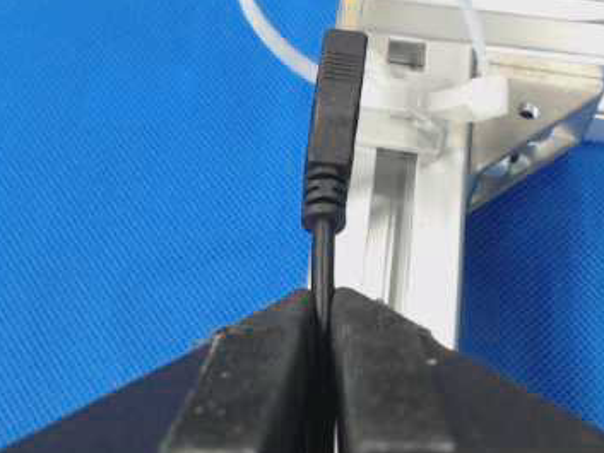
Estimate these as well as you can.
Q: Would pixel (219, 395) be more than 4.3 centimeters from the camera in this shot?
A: Yes.
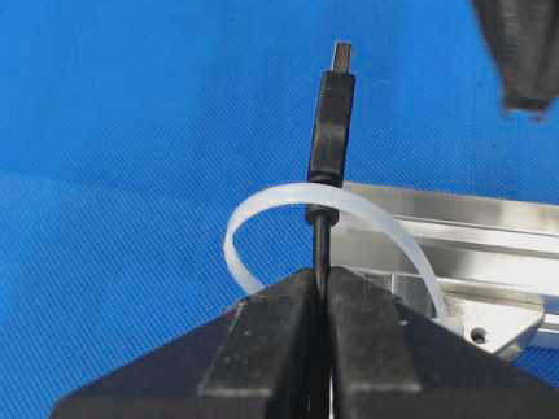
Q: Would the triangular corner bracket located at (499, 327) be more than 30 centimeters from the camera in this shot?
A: No.
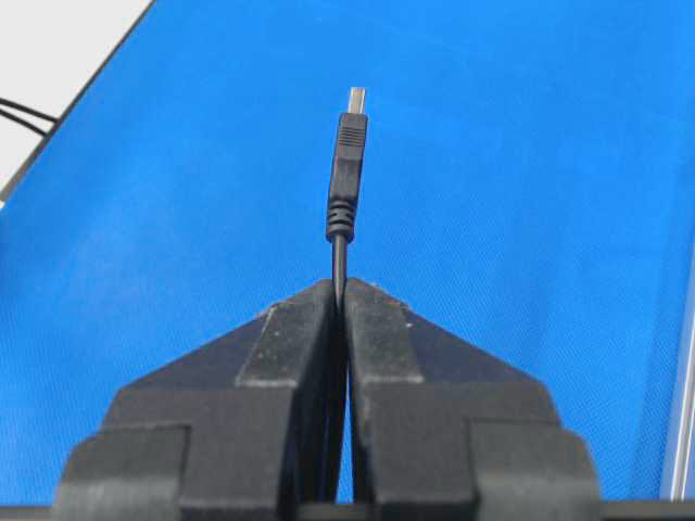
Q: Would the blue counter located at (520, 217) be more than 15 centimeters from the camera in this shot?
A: Yes.
